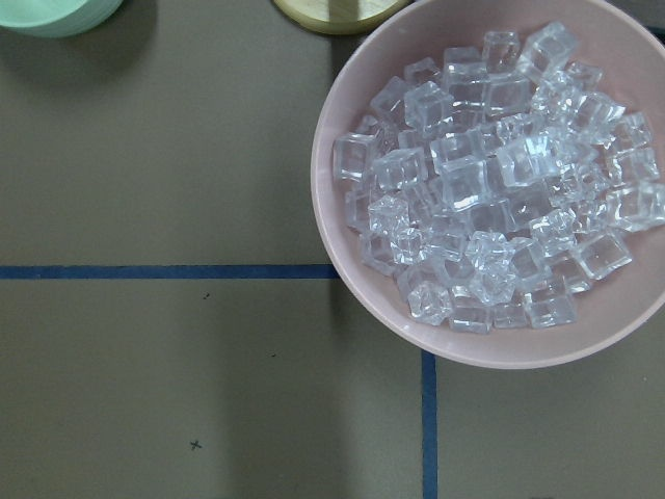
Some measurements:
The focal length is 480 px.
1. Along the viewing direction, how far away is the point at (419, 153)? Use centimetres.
28.9 centimeters
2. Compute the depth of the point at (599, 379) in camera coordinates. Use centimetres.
32.8 centimeters
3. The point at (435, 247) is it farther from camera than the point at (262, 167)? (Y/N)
N
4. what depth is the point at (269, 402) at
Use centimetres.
34.5 centimeters
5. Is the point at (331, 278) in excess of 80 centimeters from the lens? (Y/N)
N
